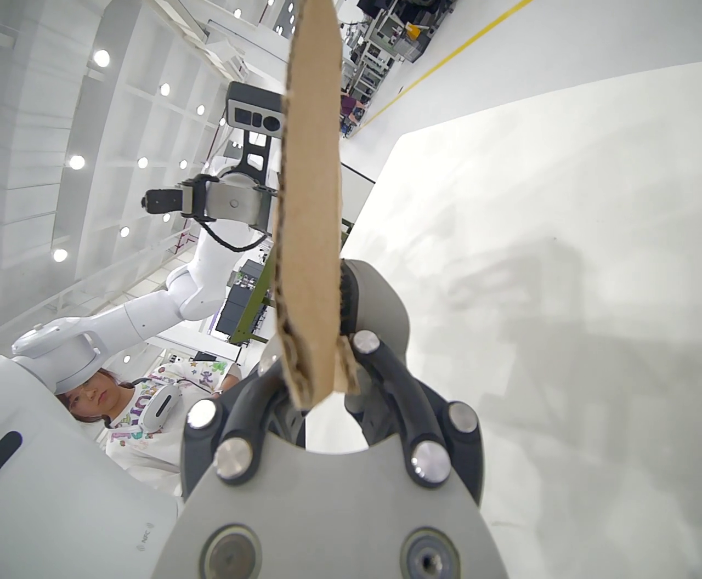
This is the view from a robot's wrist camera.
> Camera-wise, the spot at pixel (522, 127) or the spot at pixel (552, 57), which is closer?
spot at pixel (522, 127)
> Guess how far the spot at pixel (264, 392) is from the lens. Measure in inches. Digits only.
2.9
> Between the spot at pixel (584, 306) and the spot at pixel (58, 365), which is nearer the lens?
spot at pixel (584, 306)
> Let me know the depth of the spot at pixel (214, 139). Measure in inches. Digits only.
266.2
